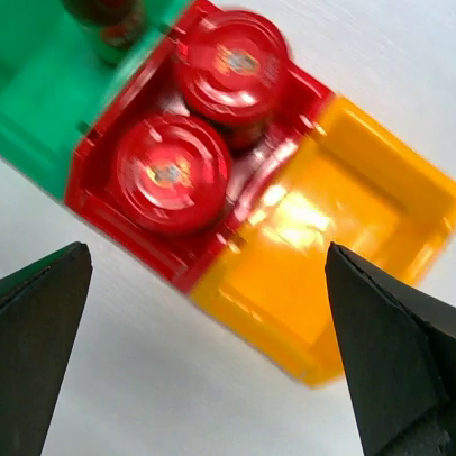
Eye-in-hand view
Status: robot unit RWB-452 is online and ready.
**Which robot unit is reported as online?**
RWB-452

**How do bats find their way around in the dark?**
Many bats use echolocation, making sounds and listening for the echoes.

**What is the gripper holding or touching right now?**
Nothing

**Range to the green bin located at 18,87?**
37.6cm

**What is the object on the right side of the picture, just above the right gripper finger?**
It is a yellow-orange plastic bin.

**What is the lateral distance, with direction, from the gripper tips to the orange bin located at 338,211?**
10.0cm to the right

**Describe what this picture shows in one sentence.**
A green, a red and a yellow-orange bin sit in a row on a pale surface, with two red-lidded jars in the red bin and dark gripper fingers at the sides.

**How far should you strafe to line up with the red bin located at 161,253?**
4.2cm to the left

